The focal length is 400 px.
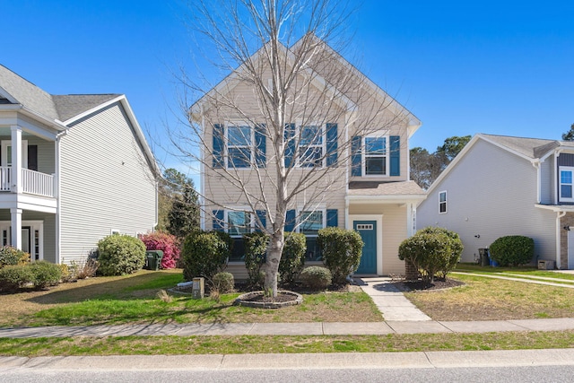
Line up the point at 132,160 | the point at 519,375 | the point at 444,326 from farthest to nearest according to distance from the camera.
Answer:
the point at 132,160 → the point at 444,326 → the point at 519,375

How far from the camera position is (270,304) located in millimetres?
9508

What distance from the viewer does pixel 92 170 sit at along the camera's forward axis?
18750mm

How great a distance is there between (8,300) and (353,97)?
11645 millimetres

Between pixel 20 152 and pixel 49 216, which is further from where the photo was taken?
pixel 49 216

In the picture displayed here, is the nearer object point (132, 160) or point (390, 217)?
point (390, 217)

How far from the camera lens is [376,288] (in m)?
12.4

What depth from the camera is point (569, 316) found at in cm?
884

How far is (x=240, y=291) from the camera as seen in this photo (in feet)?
38.2

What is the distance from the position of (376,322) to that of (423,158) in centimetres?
4374

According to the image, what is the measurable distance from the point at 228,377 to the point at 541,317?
7070mm

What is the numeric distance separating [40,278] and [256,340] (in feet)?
30.9

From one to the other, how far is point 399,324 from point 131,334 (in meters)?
5.24

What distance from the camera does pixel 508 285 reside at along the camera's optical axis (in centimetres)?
1312

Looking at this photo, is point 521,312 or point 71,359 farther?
point 521,312

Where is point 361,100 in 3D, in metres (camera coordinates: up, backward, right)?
(3.07, -13.48, 2.51)

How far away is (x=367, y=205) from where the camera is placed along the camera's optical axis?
15.2 metres

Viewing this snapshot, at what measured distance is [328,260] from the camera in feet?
40.0

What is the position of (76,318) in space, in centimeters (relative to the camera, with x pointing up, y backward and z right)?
(-278, -878, -460)

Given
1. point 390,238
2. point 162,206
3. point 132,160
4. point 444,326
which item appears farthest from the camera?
point 162,206

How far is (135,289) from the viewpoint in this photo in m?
12.9

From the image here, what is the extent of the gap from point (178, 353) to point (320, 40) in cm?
765

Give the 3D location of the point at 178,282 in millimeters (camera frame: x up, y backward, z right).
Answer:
(-3208, -14227, -3859)
